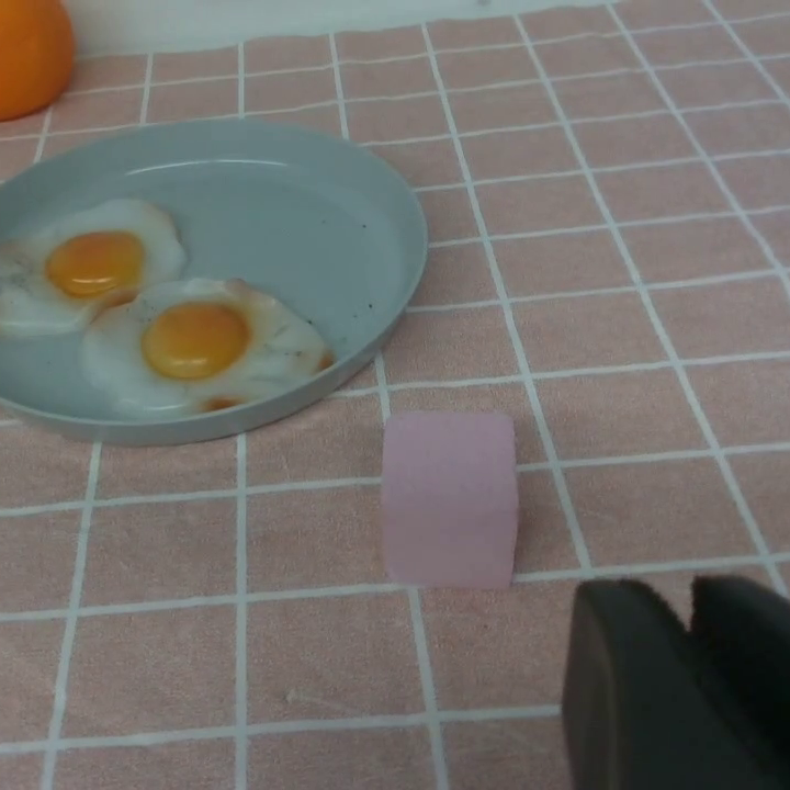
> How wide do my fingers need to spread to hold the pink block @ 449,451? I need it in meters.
approx. 0.035 m
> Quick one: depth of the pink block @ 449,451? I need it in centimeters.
approx. 26.7 cm
